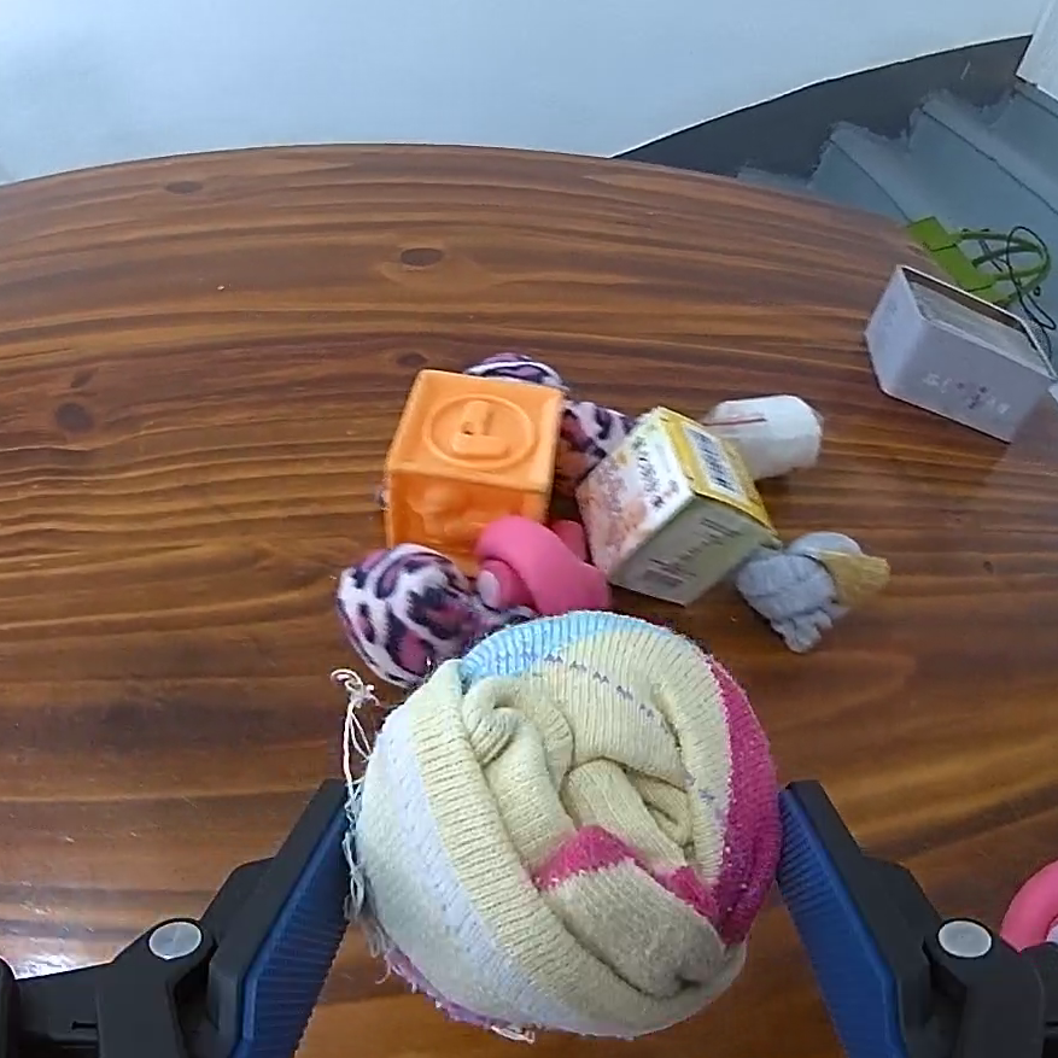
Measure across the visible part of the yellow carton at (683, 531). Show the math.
Real span ≈ 6.2 cm
Edges: (622, 443), (717, 581)
Span in the image = sqrt((717 - 622)^2 + (581 - 443)^2) = 168 px
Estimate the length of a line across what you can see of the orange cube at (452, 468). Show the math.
Real span ≈ 5.5 cm
Edges: (387, 459), (550, 482)
Span in the image = sqrt((550 - 387)^2 + (482 - 459)^2) = 165 px
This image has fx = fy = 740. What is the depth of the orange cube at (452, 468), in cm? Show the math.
Depth = focal length * real span / span in the image = 740 * 5.5 / 165 = 24.7 cm
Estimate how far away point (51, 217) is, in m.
0.403
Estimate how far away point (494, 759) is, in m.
0.095
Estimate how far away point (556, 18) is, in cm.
131.2
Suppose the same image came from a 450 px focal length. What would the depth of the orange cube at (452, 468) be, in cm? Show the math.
Depth = focal length * real span / span in the image = 450 * 5.5 / 165 = 15.0 cm
